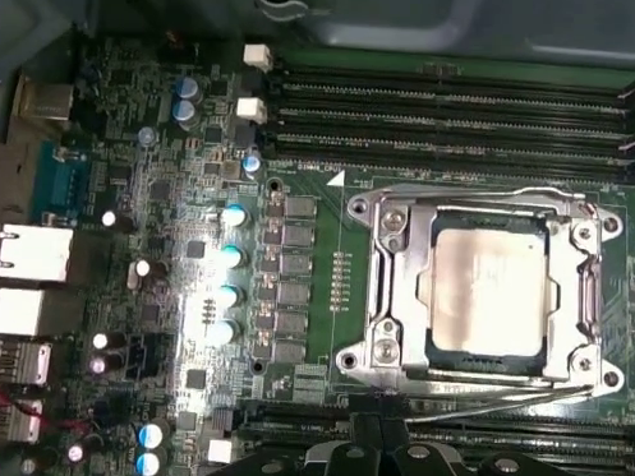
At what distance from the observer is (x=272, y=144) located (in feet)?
0.60

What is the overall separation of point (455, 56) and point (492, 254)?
0.269ft

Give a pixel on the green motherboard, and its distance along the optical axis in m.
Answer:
(311,186), 0.193 m

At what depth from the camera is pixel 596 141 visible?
0.18 meters

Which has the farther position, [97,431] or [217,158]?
[217,158]

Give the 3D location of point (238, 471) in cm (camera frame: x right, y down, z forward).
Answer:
(-1.6, 4.8, 10.5)

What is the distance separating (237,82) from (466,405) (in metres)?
0.15

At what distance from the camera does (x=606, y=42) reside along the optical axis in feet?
0.59

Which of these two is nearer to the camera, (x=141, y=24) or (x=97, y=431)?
(x=97, y=431)

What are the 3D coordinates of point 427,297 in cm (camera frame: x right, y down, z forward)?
(3.9, 2.1, 17.9)

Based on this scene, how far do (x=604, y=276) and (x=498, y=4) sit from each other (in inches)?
4.18

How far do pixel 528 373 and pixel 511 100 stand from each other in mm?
104

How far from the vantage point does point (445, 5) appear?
0.17 meters

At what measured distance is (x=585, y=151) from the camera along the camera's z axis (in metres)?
0.19

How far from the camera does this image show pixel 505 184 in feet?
0.62

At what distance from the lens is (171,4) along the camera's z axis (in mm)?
180

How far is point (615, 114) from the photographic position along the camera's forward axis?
186 mm

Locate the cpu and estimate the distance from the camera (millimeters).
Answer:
(486,291), 177 millimeters
